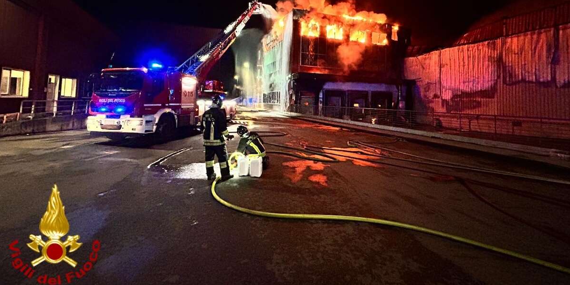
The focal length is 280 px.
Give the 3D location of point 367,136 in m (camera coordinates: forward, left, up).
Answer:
(13.87, -4.15, 0.30)

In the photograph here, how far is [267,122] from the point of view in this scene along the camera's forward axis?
20142mm

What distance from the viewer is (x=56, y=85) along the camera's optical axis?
16.9 metres

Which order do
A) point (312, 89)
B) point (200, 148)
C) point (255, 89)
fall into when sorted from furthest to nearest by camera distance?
point (255, 89)
point (312, 89)
point (200, 148)

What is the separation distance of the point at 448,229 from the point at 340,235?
1.39 metres

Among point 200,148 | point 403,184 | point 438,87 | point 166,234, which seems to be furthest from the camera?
point 438,87

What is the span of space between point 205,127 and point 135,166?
99.6 inches

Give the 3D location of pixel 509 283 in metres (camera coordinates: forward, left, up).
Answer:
(2.35, -1.90, -1.20)

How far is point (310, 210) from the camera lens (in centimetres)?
401

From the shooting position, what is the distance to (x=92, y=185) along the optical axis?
508cm

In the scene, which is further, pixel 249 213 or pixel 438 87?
pixel 438 87

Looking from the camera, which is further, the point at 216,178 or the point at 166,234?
the point at 216,178

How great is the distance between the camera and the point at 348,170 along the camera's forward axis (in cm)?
669

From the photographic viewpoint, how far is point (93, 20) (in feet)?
66.0

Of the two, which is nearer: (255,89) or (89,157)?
(89,157)

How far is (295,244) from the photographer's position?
9.92 feet

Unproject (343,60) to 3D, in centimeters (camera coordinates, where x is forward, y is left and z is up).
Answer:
(3201, -670, 951)

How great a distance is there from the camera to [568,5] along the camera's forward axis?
15.4 meters

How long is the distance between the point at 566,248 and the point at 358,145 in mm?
7677

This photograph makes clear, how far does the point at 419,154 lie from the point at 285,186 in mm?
5841

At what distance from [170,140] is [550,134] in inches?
686

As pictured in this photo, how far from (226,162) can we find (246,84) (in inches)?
2048

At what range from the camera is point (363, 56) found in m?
32.9
